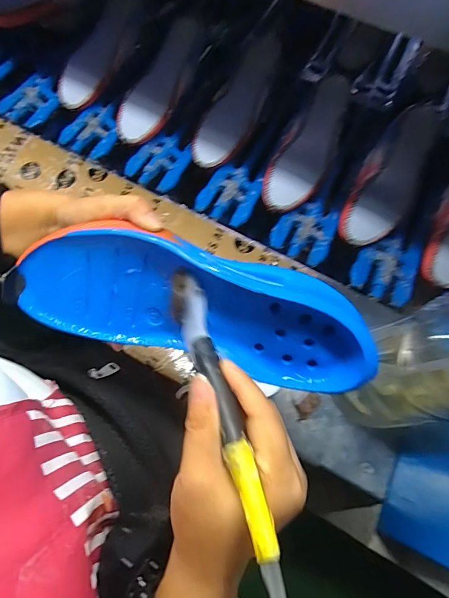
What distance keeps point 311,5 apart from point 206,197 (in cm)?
45.4

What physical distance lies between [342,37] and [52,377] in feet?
2.711

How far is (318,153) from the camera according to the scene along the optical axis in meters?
0.592

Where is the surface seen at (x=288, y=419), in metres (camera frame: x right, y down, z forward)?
(0.078, 0.150, 0.488)

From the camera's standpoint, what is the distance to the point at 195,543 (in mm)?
198

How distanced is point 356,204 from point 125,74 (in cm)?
48.7

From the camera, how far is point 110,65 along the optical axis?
0.640 meters

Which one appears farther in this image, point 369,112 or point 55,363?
point 369,112

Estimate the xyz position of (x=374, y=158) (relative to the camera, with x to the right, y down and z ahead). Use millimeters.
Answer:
(253, -245, 638)

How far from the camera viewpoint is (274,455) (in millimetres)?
202

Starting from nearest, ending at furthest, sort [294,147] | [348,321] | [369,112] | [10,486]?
[10,486] → [348,321] → [294,147] → [369,112]

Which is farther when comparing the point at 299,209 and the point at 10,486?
the point at 299,209

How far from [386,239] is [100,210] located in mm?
526

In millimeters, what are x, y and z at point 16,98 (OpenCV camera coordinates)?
(-399, -388, 633)

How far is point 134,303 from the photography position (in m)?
0.288

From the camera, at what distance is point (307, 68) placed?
76.0 centimetres

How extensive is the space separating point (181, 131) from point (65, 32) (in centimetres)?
30.6

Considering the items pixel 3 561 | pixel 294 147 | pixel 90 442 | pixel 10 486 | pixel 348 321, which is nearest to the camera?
pixel 3 561

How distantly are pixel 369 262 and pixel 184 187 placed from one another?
13.38 inches

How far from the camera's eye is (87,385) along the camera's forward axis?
32.8cm

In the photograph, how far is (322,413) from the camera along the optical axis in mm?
500

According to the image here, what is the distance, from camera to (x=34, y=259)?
0.260 meters
